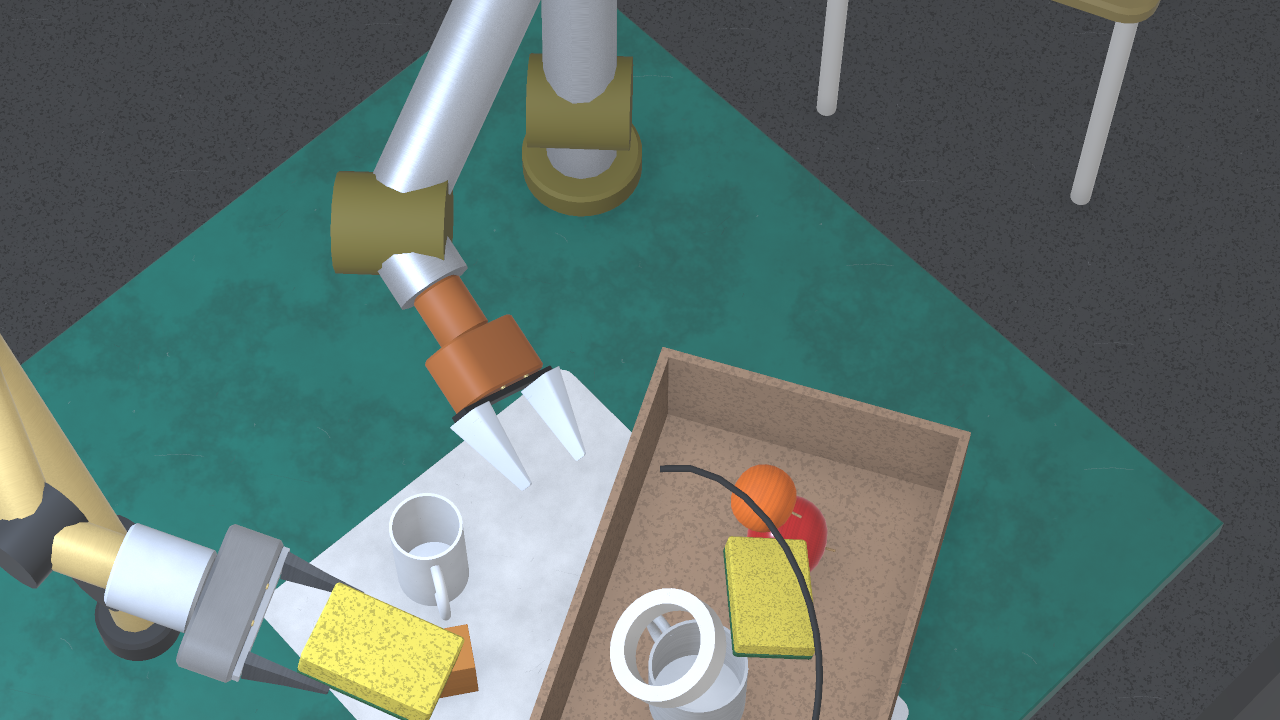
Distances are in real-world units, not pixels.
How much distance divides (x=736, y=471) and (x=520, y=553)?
22.4cm

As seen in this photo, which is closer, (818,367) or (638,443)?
(638,443)

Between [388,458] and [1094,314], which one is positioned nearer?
[388,458]

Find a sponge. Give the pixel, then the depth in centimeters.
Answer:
(380, 654), 215.2 centimeters

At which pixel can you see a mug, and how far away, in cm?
(429, 550), 259.5 cm

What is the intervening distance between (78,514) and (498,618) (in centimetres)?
53.4

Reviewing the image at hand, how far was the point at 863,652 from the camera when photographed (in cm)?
254.6

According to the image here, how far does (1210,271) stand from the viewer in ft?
12.280

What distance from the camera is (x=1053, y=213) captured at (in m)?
3.788

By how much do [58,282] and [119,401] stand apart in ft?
3.632

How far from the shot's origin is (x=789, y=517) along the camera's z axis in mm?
2524

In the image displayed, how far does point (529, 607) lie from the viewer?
2.572 metres

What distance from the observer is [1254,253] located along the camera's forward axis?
3.757 metres

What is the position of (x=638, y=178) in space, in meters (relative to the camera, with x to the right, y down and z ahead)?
(-0.002, -0.186, 2.785)

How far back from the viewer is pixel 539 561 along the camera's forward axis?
2594mm

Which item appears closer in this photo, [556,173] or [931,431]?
[931,431]

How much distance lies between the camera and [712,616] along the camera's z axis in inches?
95.31

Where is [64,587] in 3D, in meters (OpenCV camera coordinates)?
(-0.546, 0.216, 2.582)

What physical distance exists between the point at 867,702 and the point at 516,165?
68.1 cm
